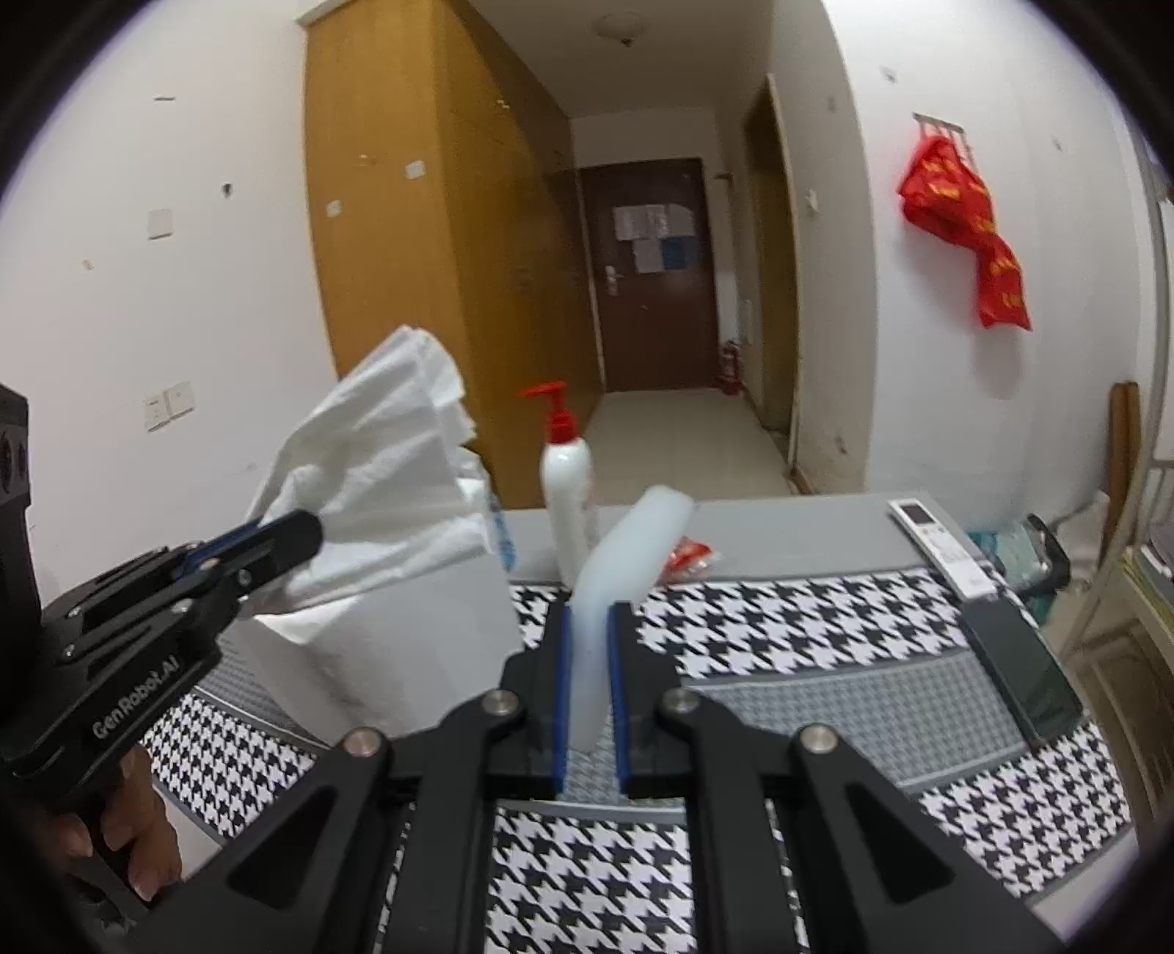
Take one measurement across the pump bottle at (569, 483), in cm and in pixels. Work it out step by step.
True span ≈ 4.7 cm
Edge pixels: (541, 489), (591, 480)
Span in the image = sqrt((591 - 541)^2 + (489 - 480)^2) = 51 px
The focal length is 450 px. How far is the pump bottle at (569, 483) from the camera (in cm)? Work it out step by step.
Depth = focal length * true span / span in the image = 450 * 4.7 / 51 = 41.5 cm
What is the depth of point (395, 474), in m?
0.13
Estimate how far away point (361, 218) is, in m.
1.19
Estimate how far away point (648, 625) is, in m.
0.39
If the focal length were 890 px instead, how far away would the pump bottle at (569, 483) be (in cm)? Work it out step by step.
Depth = focal length * true span / span in the image = 890 * 4.7 / 51 = 82.0 cm
